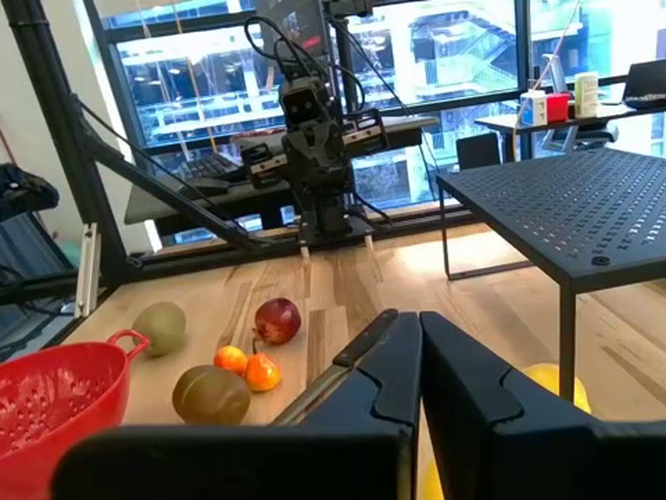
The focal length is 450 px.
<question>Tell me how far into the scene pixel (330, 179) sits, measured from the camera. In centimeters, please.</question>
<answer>73.0 cm, roughly.</answer>
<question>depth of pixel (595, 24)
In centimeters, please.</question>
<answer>That's 323.0 cm.</answer>
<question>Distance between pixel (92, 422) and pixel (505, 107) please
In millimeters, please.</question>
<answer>~3740 mm</answer>
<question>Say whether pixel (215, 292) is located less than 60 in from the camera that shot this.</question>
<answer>yep</answer>
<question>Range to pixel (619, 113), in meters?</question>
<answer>It's about 2.190 m away.</answer>
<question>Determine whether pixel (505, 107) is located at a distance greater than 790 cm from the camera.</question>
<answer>nope</answer>
